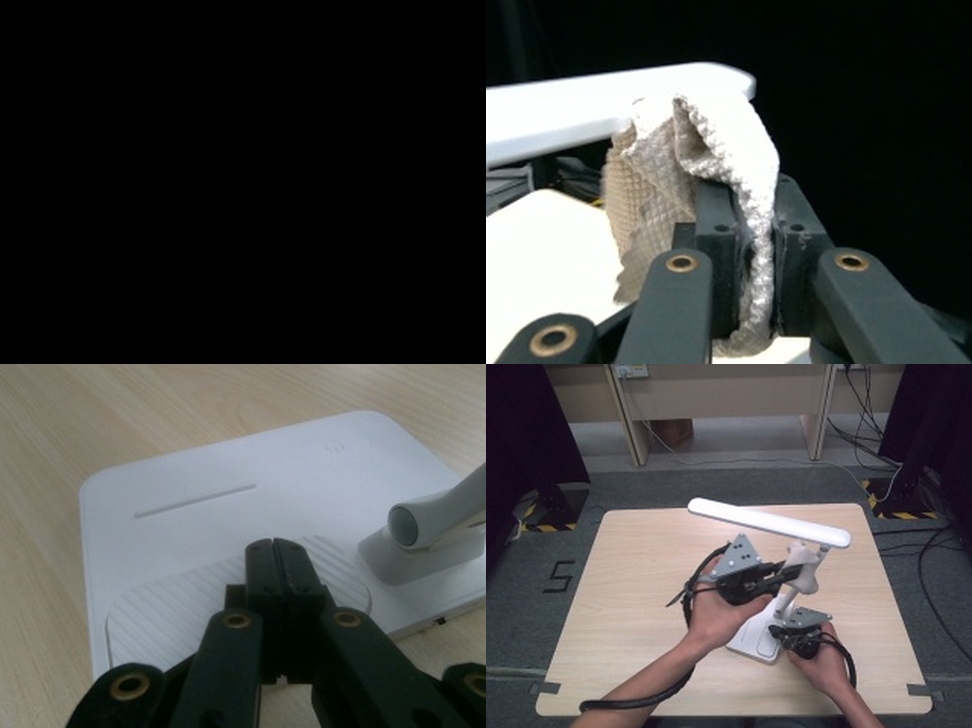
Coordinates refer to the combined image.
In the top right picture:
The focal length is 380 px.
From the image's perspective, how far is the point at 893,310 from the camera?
0.06 metres

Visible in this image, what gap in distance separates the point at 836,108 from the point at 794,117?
11.7 cm

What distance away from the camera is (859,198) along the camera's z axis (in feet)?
3.60

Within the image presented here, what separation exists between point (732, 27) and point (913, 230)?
0.74 m

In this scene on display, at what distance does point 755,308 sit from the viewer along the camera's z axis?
0.09m

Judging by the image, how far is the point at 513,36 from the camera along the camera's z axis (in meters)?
1.26

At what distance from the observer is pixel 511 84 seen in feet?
4.48

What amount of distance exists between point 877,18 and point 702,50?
470mm

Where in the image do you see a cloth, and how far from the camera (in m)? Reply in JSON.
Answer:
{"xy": [708, 166], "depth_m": 0.099}

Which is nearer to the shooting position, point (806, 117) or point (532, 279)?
point (532, 279)

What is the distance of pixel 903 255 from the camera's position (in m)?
1.11

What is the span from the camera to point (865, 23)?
0.91 meters

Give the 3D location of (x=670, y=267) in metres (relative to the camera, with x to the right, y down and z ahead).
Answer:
(-0.011, 0.016, 0.070)

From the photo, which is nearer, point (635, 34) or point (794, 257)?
point (794, 257)

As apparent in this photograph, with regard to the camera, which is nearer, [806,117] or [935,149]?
[935,149]

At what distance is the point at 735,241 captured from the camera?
81mm

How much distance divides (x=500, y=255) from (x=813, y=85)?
0.83m

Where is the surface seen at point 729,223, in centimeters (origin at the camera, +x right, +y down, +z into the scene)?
(0.0, 0.9, 8.4)
